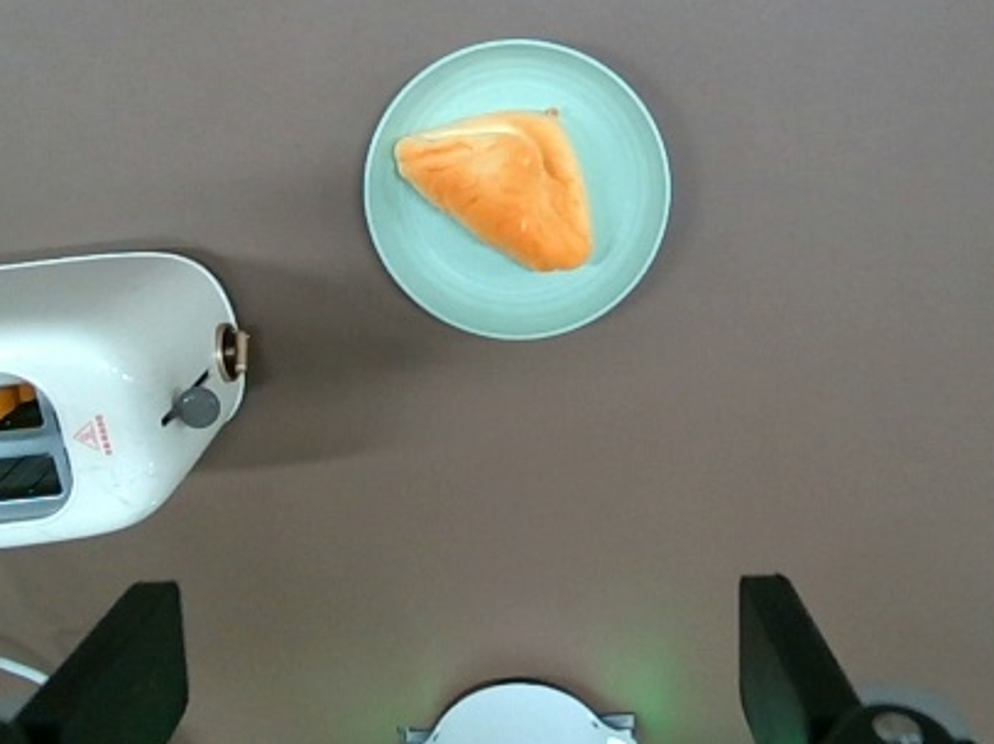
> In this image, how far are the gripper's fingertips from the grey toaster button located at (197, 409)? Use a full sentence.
The straight-line distance between the gripper tips and the grey toaster button located at (197, 409) is 418 millimetres.
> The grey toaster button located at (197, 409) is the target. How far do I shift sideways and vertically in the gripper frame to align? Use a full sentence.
In gripper coordinates, pointing the fingers straight at the grey toaster button located at (197, 409) calls for a shift of 180 millimetres left and 87 millimetres down.
